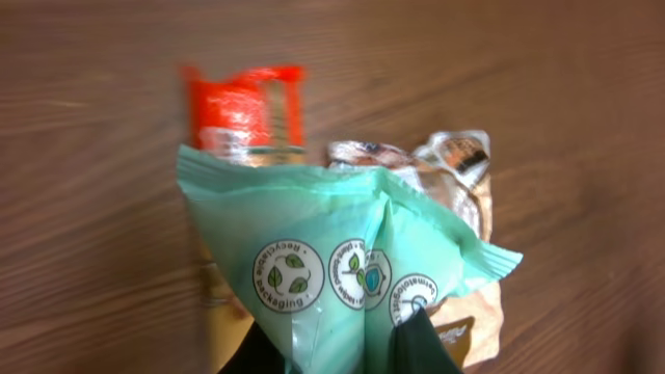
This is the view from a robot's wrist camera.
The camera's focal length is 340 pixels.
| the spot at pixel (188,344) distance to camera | 25.5 centimetres |
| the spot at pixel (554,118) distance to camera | 39.5 centimetres |
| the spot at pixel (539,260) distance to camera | 37.5 centimetres |
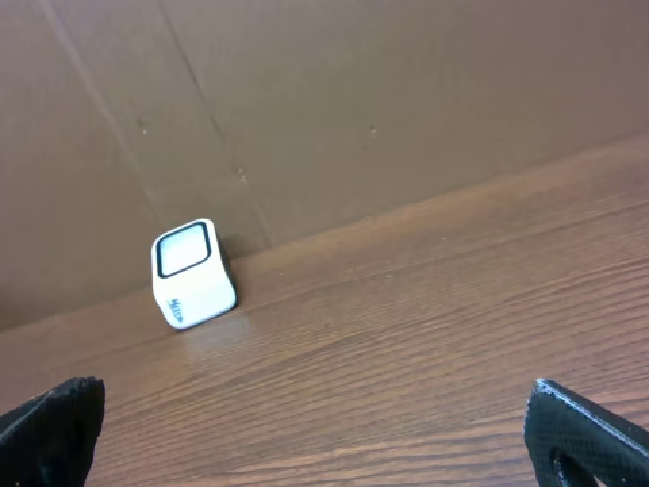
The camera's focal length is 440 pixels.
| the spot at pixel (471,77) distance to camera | 54.1 centimetres |
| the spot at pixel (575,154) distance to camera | 57.0 centimetres |
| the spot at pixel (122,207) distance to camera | 65.3 centimetres |
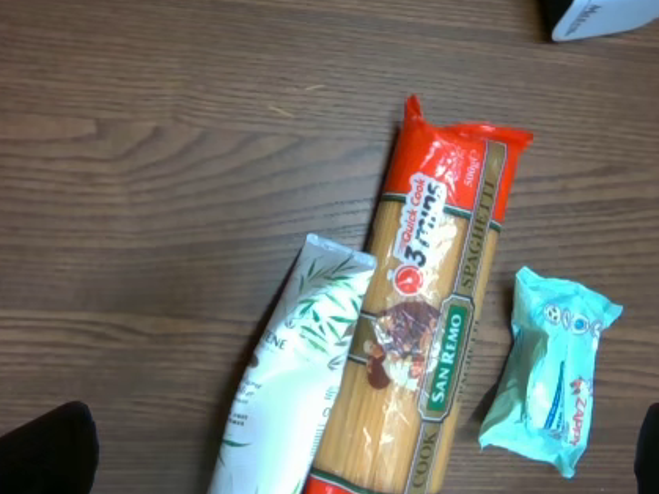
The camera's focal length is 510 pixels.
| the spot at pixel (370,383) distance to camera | 31.3 centimetres |
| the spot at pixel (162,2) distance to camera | 34.7 centimetres |
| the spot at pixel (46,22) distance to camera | 33.9 centimetres |
